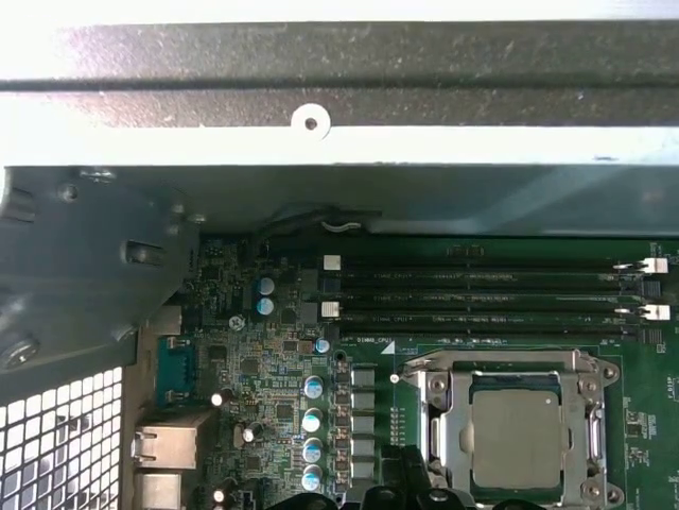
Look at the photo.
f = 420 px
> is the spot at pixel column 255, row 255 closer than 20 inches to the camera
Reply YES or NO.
YES
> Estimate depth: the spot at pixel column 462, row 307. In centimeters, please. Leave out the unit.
19.7
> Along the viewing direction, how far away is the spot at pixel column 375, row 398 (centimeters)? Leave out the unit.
19.6
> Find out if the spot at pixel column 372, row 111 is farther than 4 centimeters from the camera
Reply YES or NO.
YES
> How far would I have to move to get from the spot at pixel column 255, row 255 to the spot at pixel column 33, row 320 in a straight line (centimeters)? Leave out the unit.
9.8
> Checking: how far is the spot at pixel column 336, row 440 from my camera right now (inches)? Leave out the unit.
7.7
